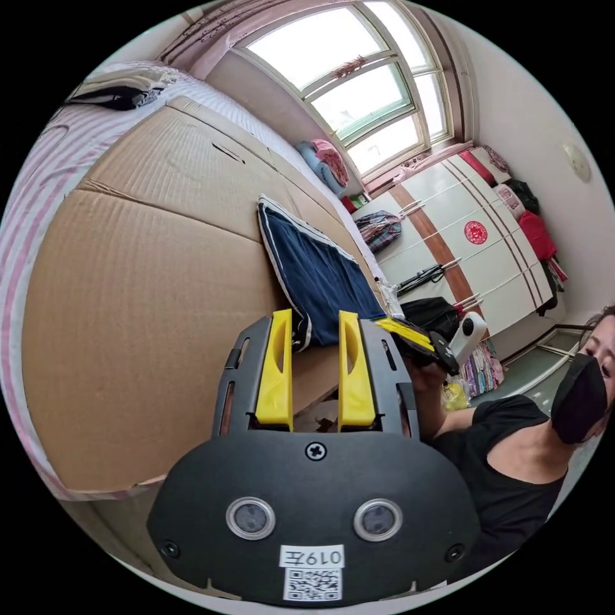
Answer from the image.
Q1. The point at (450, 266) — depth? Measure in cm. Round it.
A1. Maybe 263 centimetres.

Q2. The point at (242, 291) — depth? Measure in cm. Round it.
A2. Maybe 32 centimetres.

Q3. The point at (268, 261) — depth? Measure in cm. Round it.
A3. Maybe 42 centimetres.

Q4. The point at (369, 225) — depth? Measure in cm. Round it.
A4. Maybe 338 centimetres.

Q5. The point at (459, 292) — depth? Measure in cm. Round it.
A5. Maybe 250 centimetres.

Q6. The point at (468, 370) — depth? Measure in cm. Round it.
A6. Maybe 221 centimetres.

